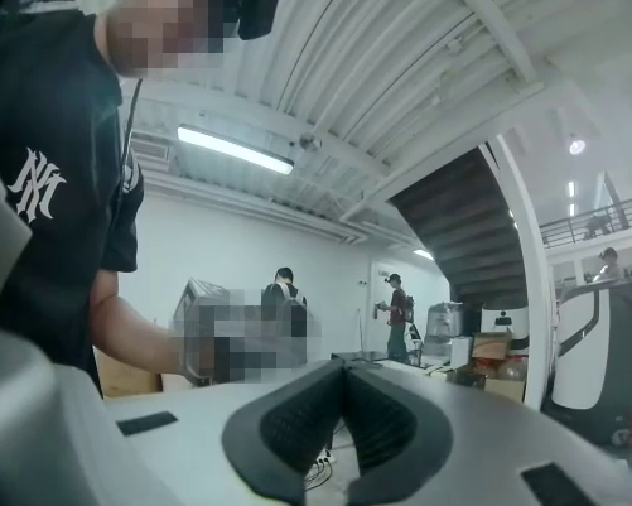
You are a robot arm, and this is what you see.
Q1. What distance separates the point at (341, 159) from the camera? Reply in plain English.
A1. Measured from the camera, the point at (341, 159) is 6.3 ft away.

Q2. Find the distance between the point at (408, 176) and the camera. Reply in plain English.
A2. Measured from the camera, the point at (408, 176) is 6.1 ft away.

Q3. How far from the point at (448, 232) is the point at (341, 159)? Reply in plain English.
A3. Straight-line distance, the point at (341, 159) to the point at (448, 232): 5.6 ft.

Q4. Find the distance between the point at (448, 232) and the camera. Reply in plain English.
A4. The point at (448, 232) is at a depth of 7.2 ft.

